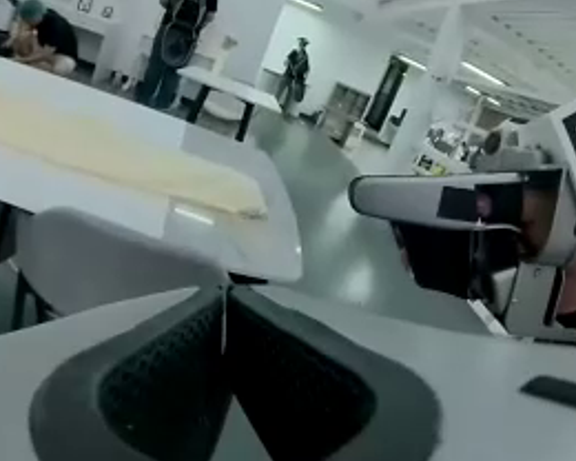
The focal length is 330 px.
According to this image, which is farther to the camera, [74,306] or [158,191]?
[158,191]

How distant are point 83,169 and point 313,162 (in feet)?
12.739

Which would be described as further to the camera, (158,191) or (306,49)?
(306,49)

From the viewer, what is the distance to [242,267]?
1.819ft

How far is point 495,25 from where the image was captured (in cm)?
366.6

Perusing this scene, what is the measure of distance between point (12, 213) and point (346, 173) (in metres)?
4.203

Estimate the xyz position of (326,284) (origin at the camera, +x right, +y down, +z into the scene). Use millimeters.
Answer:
(233, 328, 2120)

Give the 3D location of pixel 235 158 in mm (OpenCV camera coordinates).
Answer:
(-148, -204, 949)

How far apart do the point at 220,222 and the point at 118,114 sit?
51.8cm

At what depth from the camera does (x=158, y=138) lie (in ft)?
2.705

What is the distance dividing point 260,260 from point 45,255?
0.346 meters

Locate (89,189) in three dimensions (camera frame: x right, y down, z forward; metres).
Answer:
(-0.335, -0.055, 0.511)

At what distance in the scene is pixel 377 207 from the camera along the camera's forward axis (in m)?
0.223

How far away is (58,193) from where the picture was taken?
1.519ft

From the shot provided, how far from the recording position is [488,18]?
3.626 m

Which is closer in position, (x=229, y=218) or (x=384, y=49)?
(x=229, y=218)

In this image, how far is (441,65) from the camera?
11.168 ft

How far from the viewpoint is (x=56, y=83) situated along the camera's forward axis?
81.8cm

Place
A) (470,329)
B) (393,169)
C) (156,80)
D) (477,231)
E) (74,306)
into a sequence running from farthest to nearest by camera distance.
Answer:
1. (393,169)
2. (156,80)
3. (470,329)
4. (74,306)
5. (477,231)

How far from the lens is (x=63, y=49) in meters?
2.312

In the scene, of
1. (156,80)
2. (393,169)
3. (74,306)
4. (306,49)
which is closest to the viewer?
(74,306)

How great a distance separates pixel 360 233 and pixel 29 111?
269.2cm

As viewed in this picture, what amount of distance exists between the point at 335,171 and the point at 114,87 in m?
2.993
